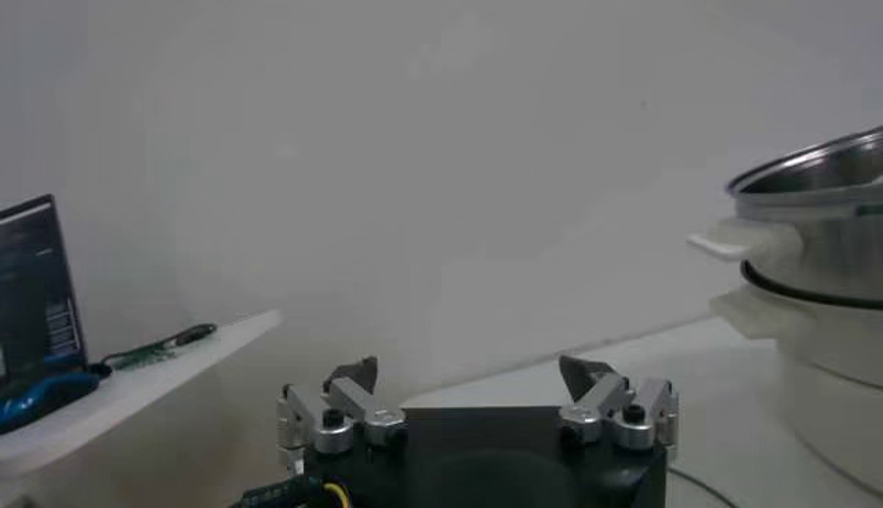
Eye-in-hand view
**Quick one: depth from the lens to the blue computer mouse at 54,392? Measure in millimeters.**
425

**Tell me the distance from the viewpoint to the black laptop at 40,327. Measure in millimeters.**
623

